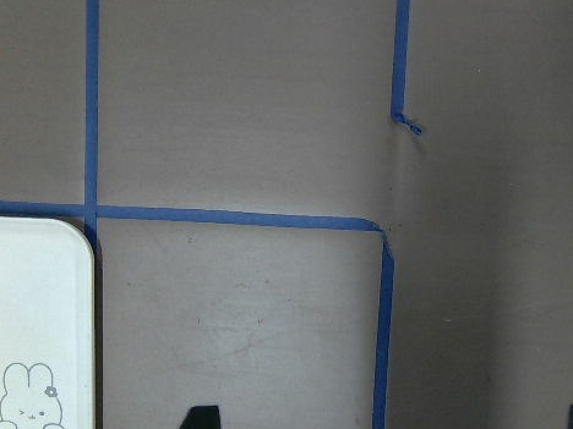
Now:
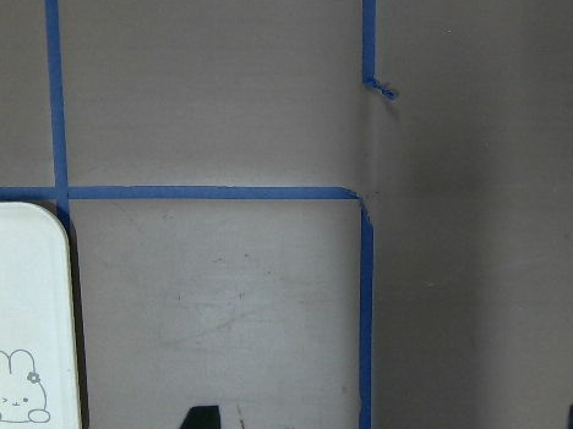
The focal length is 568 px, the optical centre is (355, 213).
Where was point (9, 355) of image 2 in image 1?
[28, 368]
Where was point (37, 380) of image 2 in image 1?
[54, 395]
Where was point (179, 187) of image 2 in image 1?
[205, 211]
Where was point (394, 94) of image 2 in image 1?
[422, 130]
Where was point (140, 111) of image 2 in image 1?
[171, 136]
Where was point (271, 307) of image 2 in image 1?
[288, 334]
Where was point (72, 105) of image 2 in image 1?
[106, 127]
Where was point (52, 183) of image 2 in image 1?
[81, 201]
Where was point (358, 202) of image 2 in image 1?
[380, 234]
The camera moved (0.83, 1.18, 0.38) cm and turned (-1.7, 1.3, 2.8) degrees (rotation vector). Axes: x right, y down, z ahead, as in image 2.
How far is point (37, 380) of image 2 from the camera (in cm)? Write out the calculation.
Match in image 1: (54, 395)
Lens distortion: small
With the camera's turn undone = (54, 395) rotated by (1.7, -1.3, -2.8) degrees = (49, 393)
Shift in y = 393 - 380 = 13 px
Pixels from centre = 393 - 213 = 180 px
Depth = (focal length * move down - pixels from centre * move ahead) / shift = (568 * 1.18 - 180 * 0.38) / 13 = (670.24 - 68.4) / 13 = 601.84 / 13 = 46.3 cm
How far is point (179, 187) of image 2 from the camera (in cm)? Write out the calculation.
Match in image 1: (205, 211)
Lens distortion: small
With the camera's turn undone = (205, 211) rotated by (1.7, -1.3, -2.8) degrees = (191, 202)
Shift in y = 202 - 187 = 15 px
Pixels from centre = 202 - 213 = -11 px
Depth = (focal length * move down - pixels from centre * move ahead) / shift = (568 * 1.18 - (-11) * 0.38) / 15 = (670.24 - (-4.18)) / 15 = 674.42 / 15 = 45.0 cm
